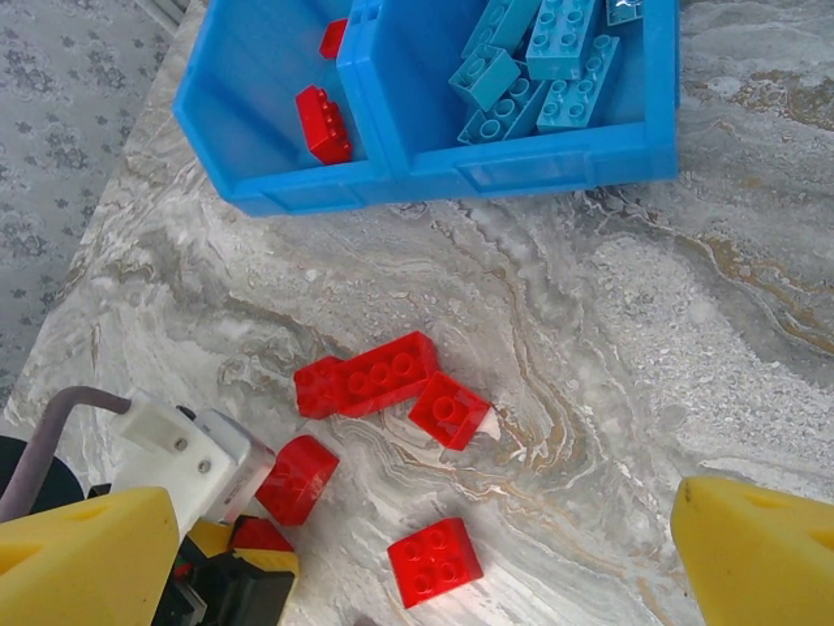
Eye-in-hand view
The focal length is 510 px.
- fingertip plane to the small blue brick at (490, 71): 268 mm
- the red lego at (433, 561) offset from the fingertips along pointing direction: 111 mm
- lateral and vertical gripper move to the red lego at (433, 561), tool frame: 7 mm right, then 153 mm down
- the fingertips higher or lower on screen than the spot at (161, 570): higher
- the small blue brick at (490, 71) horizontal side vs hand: right
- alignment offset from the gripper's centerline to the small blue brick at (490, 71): 43 mm right, then 74 mm up
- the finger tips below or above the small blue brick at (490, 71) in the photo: below
